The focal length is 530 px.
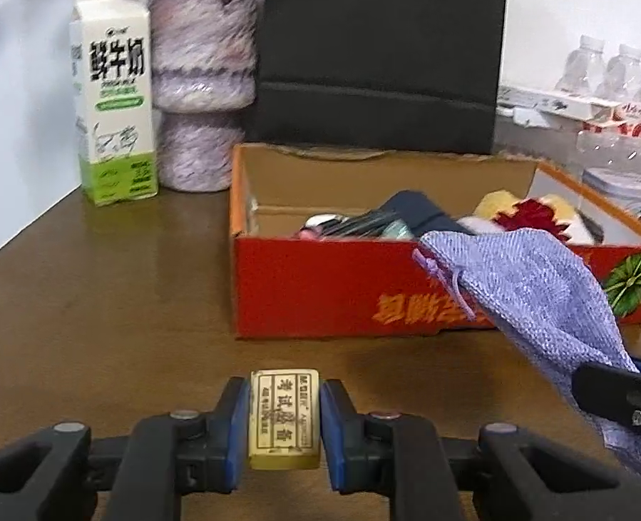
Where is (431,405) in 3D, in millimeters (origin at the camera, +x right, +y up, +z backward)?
(62, -79, -283)

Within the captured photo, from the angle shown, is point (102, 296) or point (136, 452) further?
point (102, 296)

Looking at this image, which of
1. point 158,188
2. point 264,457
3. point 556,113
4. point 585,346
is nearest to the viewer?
point 264,457

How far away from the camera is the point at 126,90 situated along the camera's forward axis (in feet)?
1.63

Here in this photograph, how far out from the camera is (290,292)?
0.31m

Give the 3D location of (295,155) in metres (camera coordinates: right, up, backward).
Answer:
(-0.024, 0.100, -0.506)

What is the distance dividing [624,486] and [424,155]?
47.6 centimetres

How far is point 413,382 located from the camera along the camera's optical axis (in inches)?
11.83

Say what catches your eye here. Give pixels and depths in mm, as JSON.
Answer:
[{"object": "black paper bag", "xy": [382, 28], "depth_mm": 505}, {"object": "small gold bar", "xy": [284, 417], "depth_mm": 131}, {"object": "brown table", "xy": [118, 300], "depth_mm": 360}, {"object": "red cardboard box", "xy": [325, 285], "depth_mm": 314}, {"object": "milk carton", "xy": [113, 107], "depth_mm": 495}]

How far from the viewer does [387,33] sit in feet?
1.66

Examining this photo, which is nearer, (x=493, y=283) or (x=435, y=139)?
(x=493, y=283)

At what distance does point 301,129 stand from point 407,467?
1.629 feet

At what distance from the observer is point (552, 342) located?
0.18 metres

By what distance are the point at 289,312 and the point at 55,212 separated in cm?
32.3

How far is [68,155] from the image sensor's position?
678 millimetres

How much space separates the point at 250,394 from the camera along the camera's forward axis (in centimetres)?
13.2

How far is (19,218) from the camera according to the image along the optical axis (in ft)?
2.36

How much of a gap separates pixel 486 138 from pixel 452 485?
51.8 centimetres
